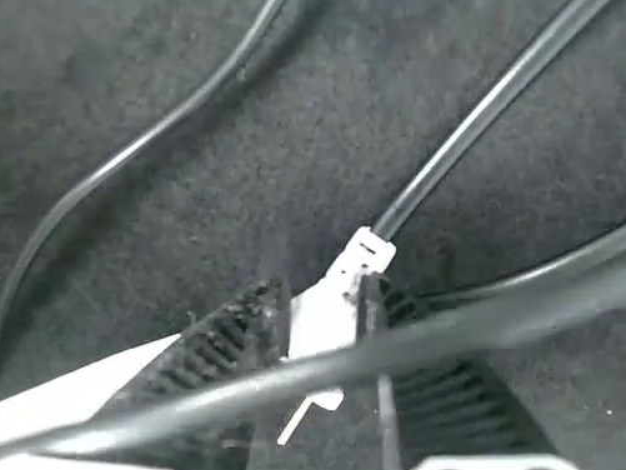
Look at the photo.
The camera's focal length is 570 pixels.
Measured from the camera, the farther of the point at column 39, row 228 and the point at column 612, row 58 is the point at column 39, row 228.
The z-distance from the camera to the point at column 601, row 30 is 10.5 cm.
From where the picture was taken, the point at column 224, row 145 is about 12.0 cm away.
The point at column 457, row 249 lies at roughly 12.9 cm from the camera.
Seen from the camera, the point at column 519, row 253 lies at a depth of 12.8 cm.
